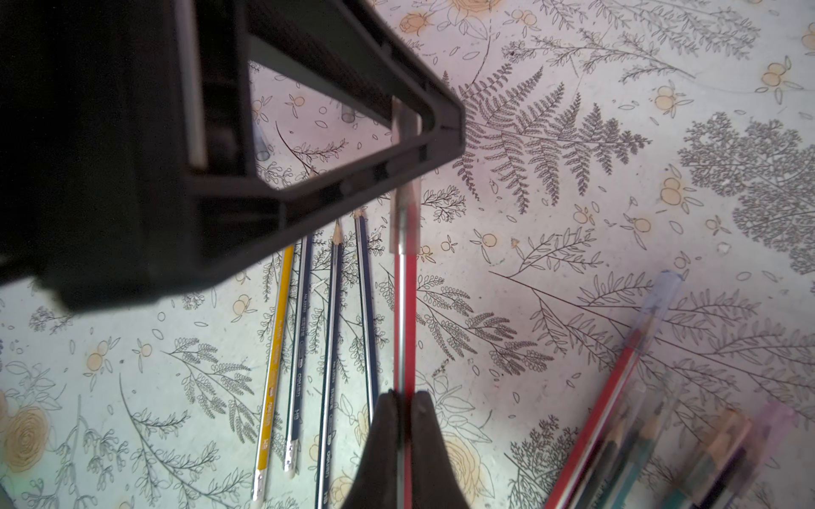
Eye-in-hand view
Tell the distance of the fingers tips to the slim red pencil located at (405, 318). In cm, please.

Approximately 3.0 centimeters

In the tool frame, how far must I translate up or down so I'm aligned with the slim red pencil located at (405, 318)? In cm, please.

2.7 centimeters up

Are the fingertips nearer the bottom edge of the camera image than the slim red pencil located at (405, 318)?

Yes

